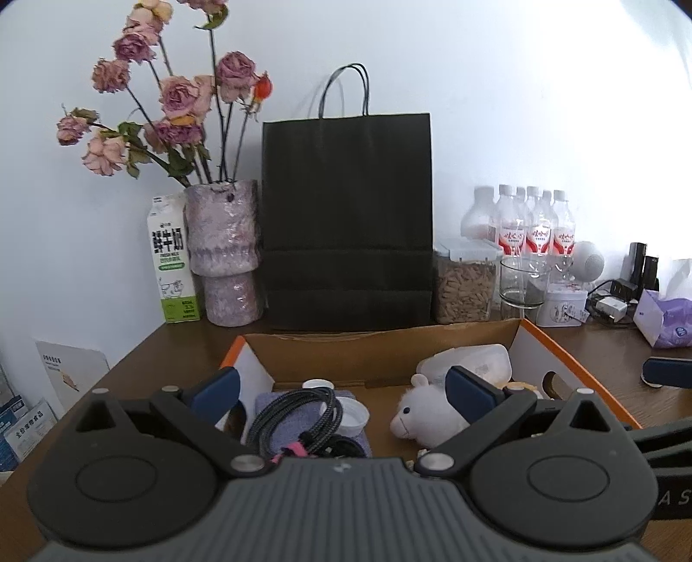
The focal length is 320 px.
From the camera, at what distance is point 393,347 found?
347 mm

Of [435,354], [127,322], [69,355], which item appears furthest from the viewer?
[69,355]

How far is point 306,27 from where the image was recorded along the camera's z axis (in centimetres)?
44.9

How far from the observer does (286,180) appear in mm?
455

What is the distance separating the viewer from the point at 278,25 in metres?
0.448

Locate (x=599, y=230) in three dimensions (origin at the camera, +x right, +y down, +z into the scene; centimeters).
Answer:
(56.0, -12.8, 53.2)

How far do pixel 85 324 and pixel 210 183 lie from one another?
2.097 ft

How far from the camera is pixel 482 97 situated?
0.476 metres

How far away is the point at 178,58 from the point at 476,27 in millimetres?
592

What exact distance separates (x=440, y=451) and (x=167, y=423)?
2.74 inches

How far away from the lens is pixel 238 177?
0.542 meters

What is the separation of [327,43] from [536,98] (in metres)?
0.412

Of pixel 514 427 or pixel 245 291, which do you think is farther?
pixel 245 291

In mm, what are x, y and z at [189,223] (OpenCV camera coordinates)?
(-252, -108, 479)

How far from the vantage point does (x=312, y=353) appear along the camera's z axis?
0.348 m

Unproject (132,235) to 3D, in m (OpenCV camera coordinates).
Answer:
(-0.471, -0.120, 0.605)

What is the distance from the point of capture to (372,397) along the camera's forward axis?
0.342m

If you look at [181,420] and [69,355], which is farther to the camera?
[69,355]

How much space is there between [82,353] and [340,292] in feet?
2.761

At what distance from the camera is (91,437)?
5.3 cm

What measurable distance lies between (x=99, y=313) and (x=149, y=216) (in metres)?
0.408

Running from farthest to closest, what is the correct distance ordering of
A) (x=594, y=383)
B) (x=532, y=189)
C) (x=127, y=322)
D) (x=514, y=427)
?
1. (x=127, y=322)
2. (x=532, y=189)
3. (x=594, y=383)
4. (x=514, y=427)

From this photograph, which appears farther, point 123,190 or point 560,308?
point 123,190
